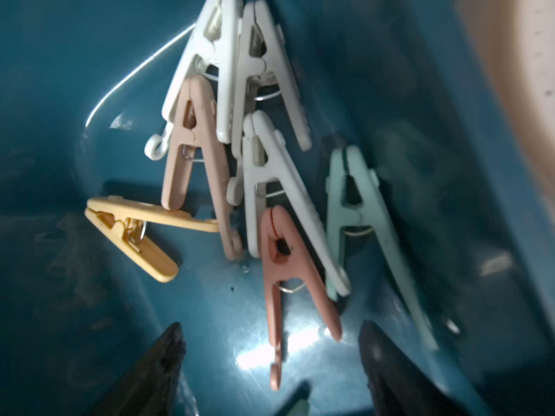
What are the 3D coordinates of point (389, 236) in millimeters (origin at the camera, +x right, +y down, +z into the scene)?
(43, 10, 93)

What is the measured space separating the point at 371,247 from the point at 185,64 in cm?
11.1

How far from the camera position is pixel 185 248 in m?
0.124

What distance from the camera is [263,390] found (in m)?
0.124

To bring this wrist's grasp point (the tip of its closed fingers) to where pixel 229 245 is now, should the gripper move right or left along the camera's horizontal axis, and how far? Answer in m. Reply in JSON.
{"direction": "left", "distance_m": 0.018}

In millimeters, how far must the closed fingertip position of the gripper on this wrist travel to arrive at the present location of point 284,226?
42

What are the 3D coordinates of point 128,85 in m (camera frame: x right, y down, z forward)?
(-0.079, -0.061, 0.118)

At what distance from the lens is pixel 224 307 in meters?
0.124

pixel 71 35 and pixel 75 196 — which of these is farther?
pixel 75 196

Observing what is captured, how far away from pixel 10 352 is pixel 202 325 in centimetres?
7.9

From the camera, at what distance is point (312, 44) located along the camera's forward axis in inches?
3.81

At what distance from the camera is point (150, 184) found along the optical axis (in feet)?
0.406

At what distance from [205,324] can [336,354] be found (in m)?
0.069

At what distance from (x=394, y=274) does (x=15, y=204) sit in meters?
0.176

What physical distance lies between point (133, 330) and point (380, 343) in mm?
133

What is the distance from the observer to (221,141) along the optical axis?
0.335ft

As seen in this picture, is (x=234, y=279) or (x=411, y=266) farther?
(x=234, y=279)

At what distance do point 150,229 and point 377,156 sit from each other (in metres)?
0.119

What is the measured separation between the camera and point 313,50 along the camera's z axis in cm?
9.7

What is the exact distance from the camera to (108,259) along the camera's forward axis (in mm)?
135

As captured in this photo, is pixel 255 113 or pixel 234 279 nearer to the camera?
pixel 255 113

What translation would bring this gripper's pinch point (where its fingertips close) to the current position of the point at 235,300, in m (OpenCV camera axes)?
(-0.018, -0.004, 0.025)

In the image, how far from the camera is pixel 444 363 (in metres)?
0.101

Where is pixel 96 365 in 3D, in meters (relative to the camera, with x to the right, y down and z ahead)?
(-0.094, 0.076, 0.117)

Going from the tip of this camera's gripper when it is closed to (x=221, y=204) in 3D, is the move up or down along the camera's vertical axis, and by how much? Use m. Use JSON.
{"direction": "up", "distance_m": 0.050}
